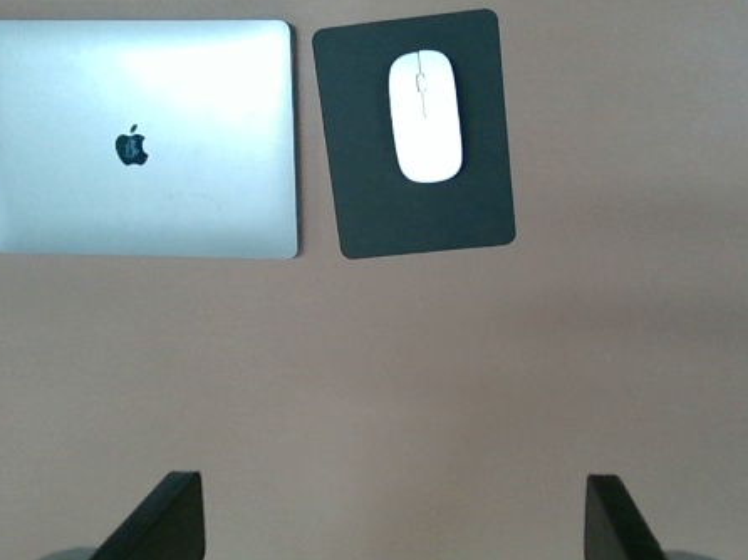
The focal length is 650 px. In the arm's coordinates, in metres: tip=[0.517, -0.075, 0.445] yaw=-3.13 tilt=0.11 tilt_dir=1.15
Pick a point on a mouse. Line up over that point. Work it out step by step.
Mouse: at (423, 103)
Going straight down, the gripper lands at: (445, 239)
Gap right in the picture ~ -0.016 m
Gap up in the picture ~ 0.123 m
Picture right, in the arm's axes = (cos(yaw), sin(yaw)) = (cos(-3.13), sin(-3.13)) = (-1.000, -0.012)
Picture up, in the arm's axes = (-sin(yaw), cos(yaw)) = (0.012, -1.000)
Move = gap right * picture right + gap up * picture up = -0.016 * (-1.000, -0.012) + 0.123 * (0.012, -1.000) = (0.017, -0.123) m
Target = tip + move = (0.517, -0.075) + (0.017, -0.123) = (0.534, -0.198) m
Distance to move = sqrt(0.017**2 + (-0.123)**2) = 0.124 m
Already lined up (within 0.02 m)? 0.124 >= 0.02, so no
